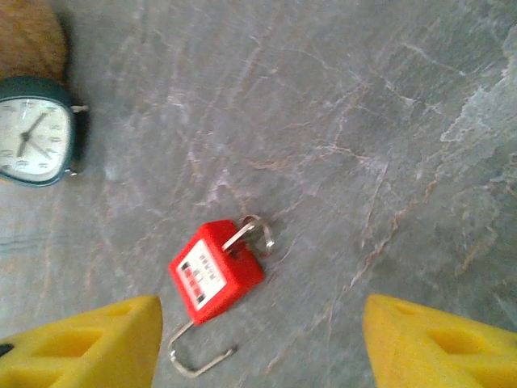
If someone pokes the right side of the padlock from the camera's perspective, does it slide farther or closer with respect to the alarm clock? closer
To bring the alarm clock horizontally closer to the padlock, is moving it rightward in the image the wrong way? no
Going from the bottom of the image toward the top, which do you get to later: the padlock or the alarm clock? the alarm clock
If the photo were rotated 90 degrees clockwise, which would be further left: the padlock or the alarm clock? the padlock
